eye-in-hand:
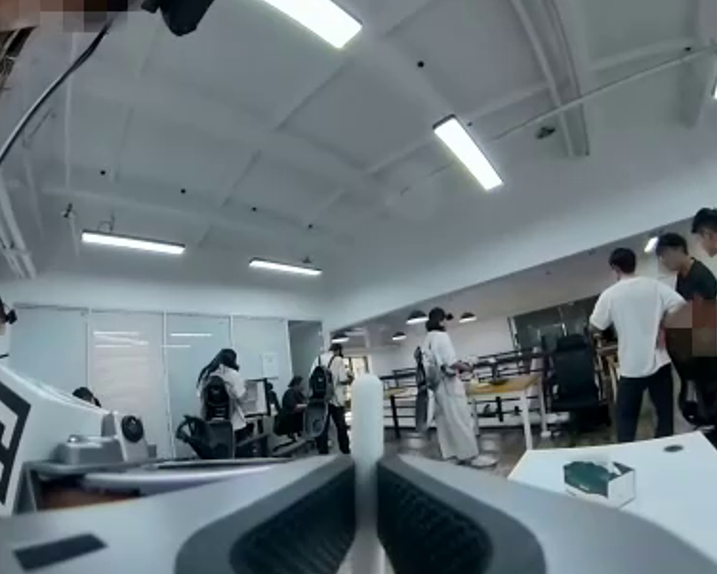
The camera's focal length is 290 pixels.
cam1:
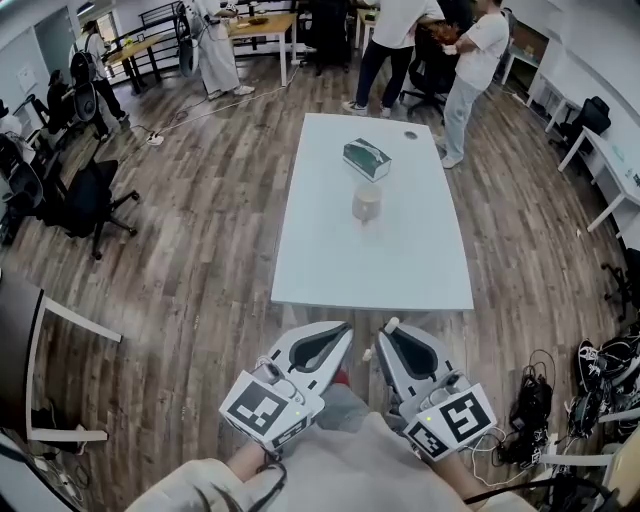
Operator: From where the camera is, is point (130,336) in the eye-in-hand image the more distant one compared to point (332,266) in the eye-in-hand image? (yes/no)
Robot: no
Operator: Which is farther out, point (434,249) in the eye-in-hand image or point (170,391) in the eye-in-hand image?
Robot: point (434,249) in the eye-in-hand image
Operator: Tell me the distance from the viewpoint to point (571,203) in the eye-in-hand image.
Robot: about 3.26 m
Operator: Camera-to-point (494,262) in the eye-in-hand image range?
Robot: about 3.95 m
